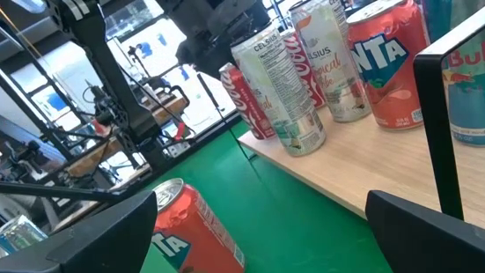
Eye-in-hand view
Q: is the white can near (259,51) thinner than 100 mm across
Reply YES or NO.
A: YES
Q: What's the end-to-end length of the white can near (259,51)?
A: 151 mm
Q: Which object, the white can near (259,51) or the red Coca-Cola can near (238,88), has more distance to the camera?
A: the red Coca-Cola can
